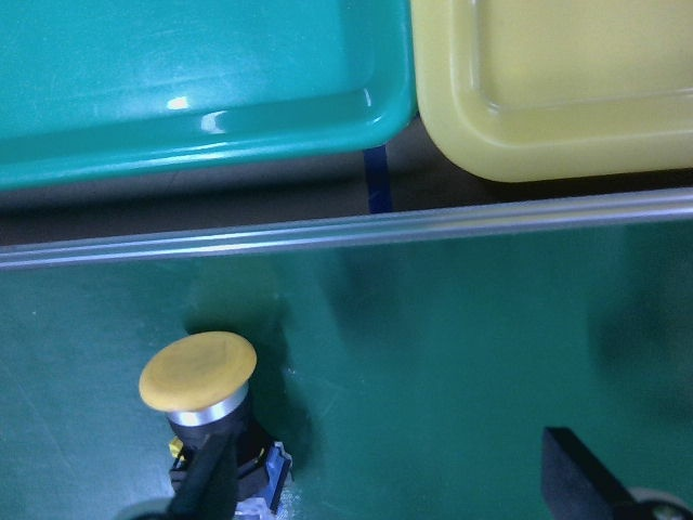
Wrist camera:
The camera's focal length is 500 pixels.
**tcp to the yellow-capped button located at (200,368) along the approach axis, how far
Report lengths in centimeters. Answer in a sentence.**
Moving straight along its axis, the tool tip reaches the level of the yellow-capped button located at (200,368) after 1.6 cm.

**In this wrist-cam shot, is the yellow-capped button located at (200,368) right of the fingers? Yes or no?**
No

